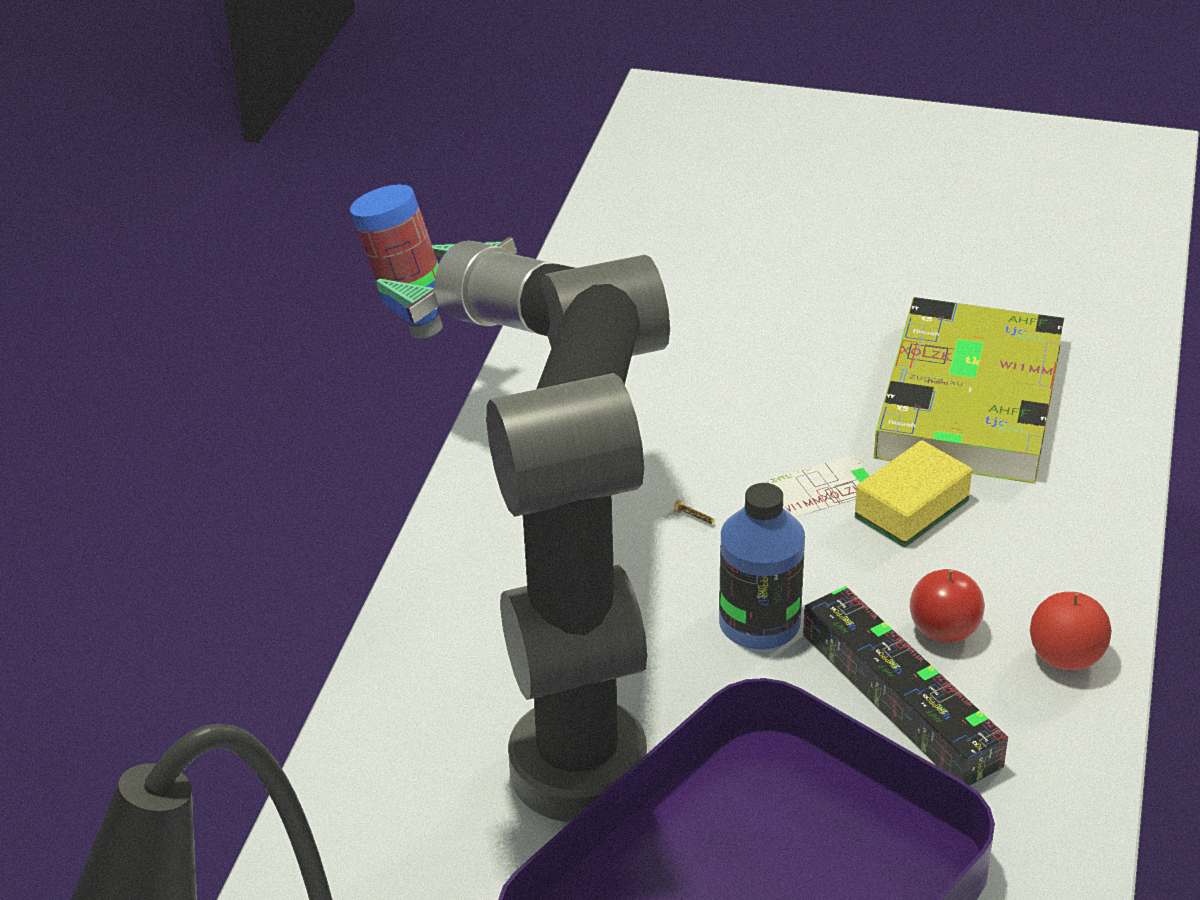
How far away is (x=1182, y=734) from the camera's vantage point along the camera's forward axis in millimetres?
2910

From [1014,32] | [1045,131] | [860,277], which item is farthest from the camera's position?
[1014,32]

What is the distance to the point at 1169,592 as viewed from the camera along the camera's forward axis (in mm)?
3128

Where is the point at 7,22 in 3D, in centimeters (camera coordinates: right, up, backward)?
(-127.1, 91.7, -457.0)

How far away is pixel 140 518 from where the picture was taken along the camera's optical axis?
3.304m

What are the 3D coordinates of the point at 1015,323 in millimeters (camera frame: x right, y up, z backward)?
(389, 119, -1996)

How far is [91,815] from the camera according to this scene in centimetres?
283.8

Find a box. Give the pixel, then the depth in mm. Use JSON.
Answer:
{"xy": [905, 686], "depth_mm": 1632}

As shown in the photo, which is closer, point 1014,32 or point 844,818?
point 844,818

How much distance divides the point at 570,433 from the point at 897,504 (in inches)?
19.62

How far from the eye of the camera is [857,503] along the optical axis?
1824 millimetres

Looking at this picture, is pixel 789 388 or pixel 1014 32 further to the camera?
pixel 1014 32

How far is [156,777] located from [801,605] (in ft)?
2.264

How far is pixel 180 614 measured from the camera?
3135 mm

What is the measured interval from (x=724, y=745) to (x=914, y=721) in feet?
0.478

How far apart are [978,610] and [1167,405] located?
0.378 m

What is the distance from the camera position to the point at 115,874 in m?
1.173

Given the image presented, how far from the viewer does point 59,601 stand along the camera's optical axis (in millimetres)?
3162
